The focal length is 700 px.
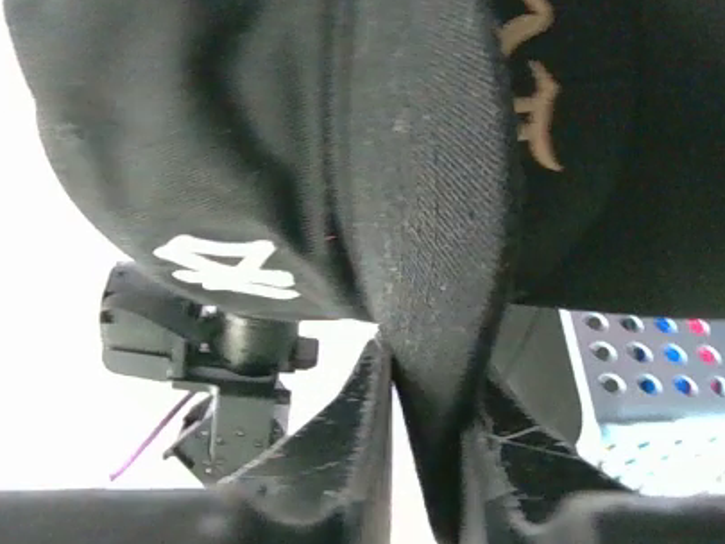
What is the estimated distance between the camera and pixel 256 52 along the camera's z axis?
0.146m

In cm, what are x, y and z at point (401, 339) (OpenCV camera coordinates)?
(0.7, 1.2, 12.2)

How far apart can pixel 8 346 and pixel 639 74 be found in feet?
2.761

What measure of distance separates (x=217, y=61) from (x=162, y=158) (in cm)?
2.5

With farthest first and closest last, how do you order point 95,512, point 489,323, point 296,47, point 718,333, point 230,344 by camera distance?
point 230,344, point 718,333, point 296,47, point 489,323, point 95,512

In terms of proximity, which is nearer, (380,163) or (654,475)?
(380,163)

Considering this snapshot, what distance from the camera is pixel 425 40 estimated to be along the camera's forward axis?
0.113 metres

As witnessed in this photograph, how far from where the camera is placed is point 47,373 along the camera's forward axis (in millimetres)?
852

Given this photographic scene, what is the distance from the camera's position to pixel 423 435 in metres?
0.116

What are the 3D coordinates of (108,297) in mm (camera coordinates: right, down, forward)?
(-150, 16, 433)

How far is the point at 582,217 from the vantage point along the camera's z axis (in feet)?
0.519

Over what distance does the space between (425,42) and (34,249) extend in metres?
0.809

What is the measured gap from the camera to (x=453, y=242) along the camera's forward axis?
0.110 meters

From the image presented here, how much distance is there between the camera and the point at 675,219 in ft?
0.519

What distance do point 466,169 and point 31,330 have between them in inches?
32.94

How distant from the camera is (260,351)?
446 millimetres

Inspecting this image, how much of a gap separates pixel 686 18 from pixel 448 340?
0.306 feet

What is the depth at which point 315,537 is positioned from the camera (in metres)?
0.041

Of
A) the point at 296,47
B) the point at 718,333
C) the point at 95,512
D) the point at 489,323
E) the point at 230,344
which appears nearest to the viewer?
the point at 95,512

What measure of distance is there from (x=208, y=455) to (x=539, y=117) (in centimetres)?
36.1

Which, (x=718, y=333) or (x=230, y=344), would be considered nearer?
(x=718, y=333)

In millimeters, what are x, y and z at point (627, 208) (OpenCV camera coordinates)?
(62, -15, 158)

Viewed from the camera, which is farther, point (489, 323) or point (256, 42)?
point (256, 42)
